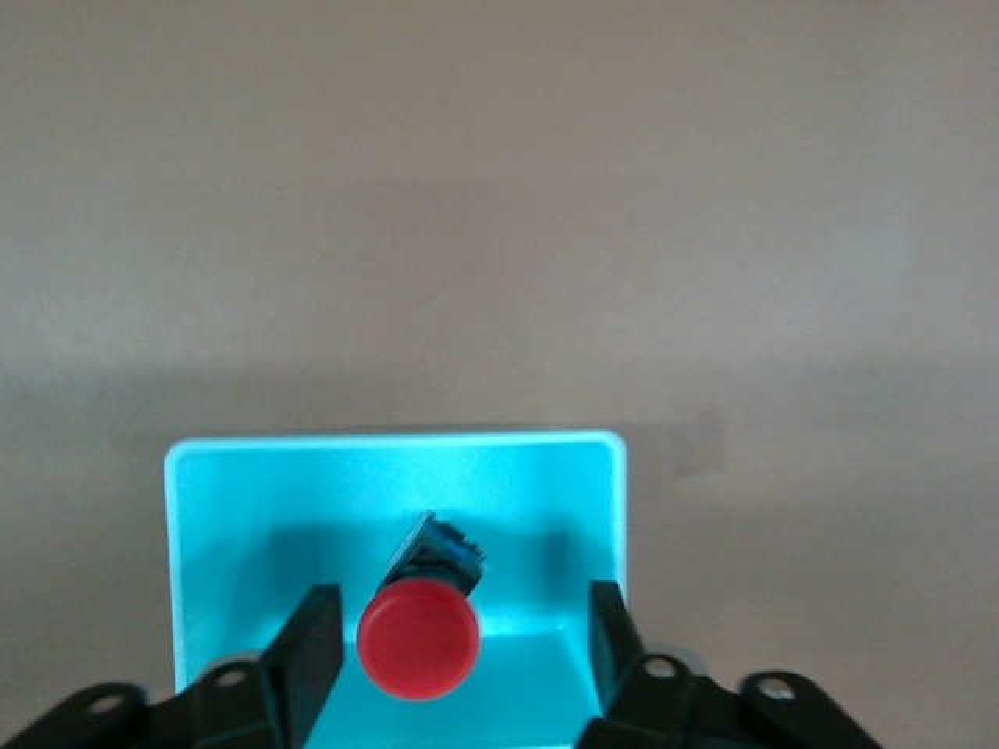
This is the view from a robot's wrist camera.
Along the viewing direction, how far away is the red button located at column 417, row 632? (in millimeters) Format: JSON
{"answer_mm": 180}
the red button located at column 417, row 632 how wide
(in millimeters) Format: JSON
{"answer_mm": 36}
